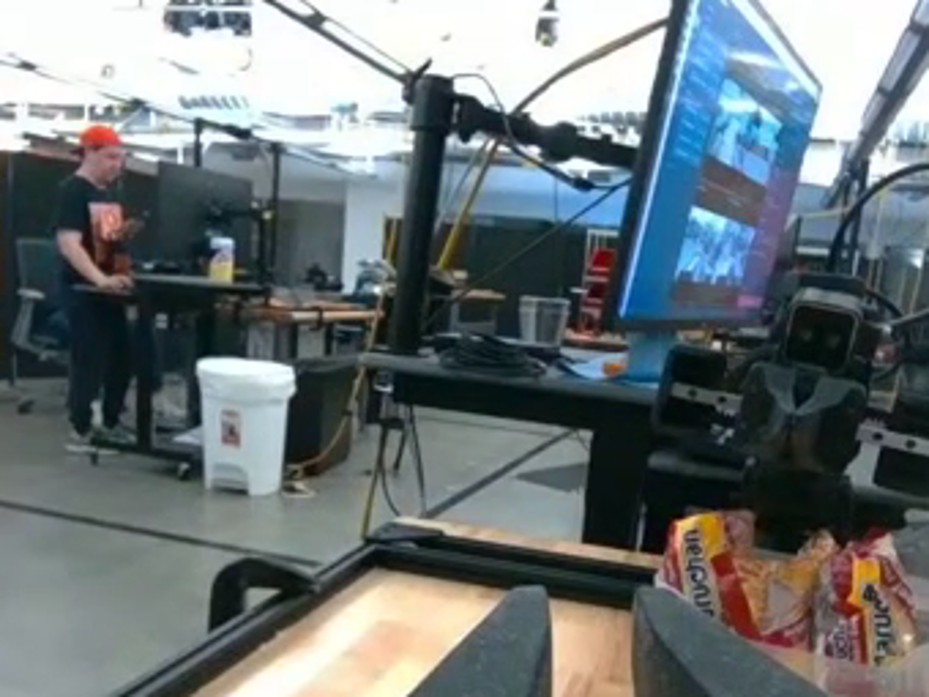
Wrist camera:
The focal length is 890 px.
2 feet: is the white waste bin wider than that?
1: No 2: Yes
1

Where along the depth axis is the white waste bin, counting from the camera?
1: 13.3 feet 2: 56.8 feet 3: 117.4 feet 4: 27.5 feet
1

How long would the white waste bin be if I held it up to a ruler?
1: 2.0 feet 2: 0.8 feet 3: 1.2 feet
1

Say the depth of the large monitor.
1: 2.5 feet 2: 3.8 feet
2

